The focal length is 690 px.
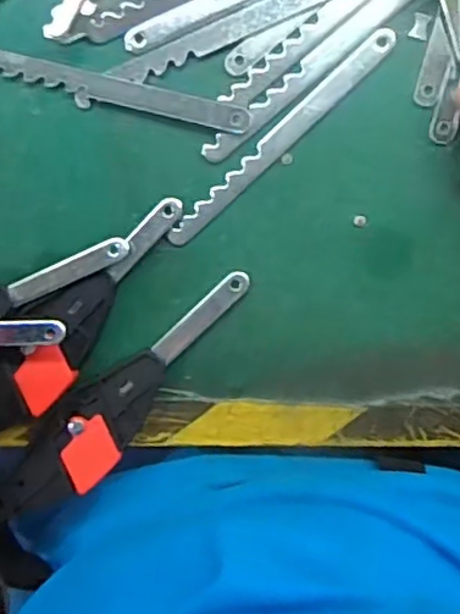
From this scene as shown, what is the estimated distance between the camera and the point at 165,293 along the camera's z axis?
0.365 metres

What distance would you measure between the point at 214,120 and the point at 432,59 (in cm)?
11.1

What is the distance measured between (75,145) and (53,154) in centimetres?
1.2

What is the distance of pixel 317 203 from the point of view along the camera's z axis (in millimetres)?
357

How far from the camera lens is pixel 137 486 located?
392mm

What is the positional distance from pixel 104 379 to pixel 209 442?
0.068 m

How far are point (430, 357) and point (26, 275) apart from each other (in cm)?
21.8

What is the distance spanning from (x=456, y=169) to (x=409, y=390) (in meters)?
0.116

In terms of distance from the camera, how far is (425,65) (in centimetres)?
34.6

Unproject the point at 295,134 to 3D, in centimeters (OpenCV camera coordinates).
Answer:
(3.3, -8.7, 35.2)

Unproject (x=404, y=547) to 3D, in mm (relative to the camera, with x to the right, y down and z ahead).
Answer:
(77, 106, 307)

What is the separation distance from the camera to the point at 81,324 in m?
0.360

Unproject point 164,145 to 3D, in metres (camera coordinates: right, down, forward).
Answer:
(-0.034, -0.083, 0.357)

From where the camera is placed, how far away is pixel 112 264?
354 millimetres

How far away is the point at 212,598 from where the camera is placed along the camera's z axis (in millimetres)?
277

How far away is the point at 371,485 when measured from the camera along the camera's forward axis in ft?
1.168

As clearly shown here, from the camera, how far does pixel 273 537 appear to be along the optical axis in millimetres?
302

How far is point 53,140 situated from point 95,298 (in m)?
0.084
